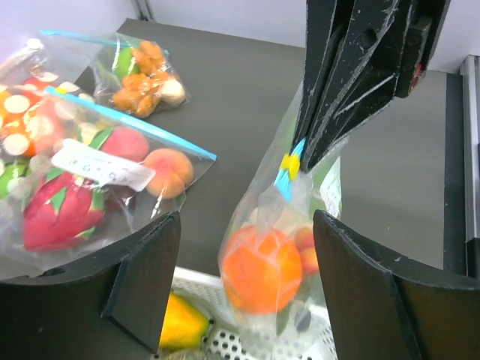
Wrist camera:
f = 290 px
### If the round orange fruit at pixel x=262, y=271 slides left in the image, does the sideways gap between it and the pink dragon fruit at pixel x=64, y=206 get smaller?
Yes.

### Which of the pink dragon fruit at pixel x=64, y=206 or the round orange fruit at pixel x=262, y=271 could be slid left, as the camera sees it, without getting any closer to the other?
The pink dragon fruit.

